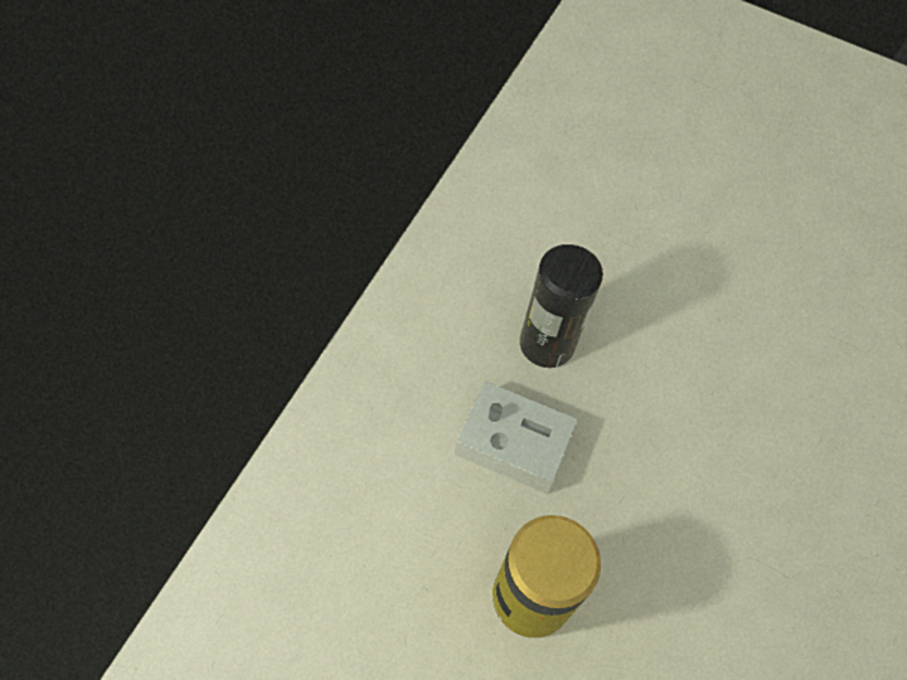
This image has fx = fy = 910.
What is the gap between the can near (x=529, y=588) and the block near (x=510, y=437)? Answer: 5.7 centimetres
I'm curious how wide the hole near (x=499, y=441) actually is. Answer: 1.6 centimetres
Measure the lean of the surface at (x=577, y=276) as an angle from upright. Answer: 90°
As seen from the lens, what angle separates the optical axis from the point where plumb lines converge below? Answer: 28°
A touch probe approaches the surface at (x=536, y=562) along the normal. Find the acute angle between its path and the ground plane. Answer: 90°
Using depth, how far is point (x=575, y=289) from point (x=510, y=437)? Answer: 14.2 centimetres
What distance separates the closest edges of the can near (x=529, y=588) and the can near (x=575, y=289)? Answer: 17.7 centimetres
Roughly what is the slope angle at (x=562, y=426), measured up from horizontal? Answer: 0°
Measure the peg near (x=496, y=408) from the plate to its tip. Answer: 1.7 centimetres
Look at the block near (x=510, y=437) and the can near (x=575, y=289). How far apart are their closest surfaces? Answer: 4.8 centimetres
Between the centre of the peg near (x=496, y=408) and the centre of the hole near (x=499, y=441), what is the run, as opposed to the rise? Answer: 2.3 centimetres
